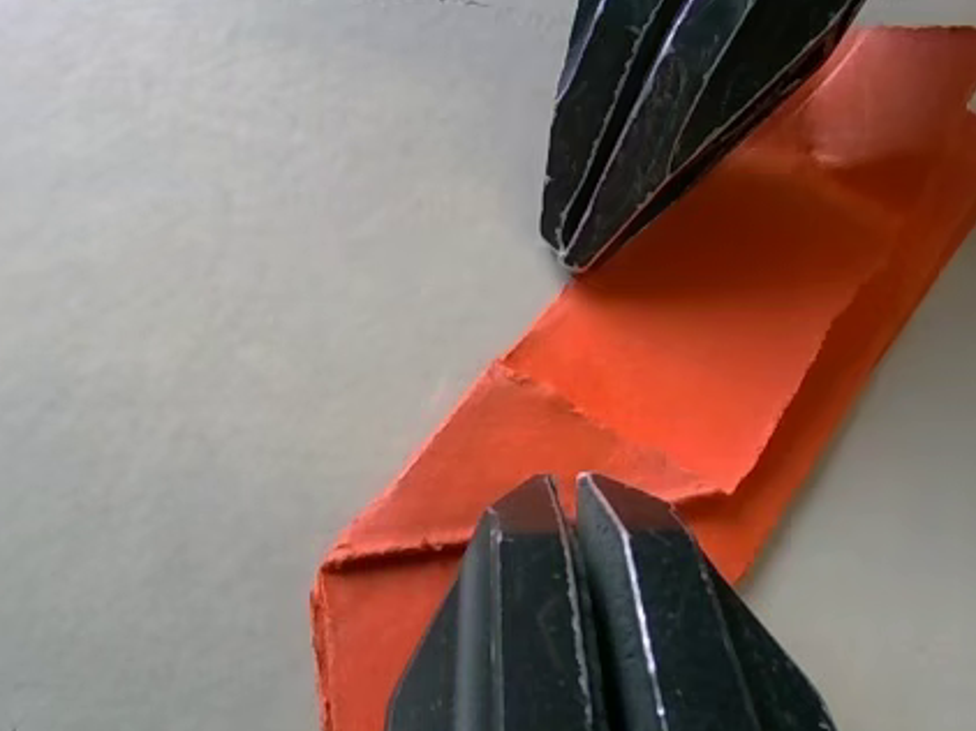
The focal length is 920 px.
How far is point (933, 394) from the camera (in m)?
0.114
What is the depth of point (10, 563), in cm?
10.5
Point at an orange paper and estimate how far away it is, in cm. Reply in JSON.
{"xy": [692, 371], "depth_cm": 11.5}
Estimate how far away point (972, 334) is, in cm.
11.8
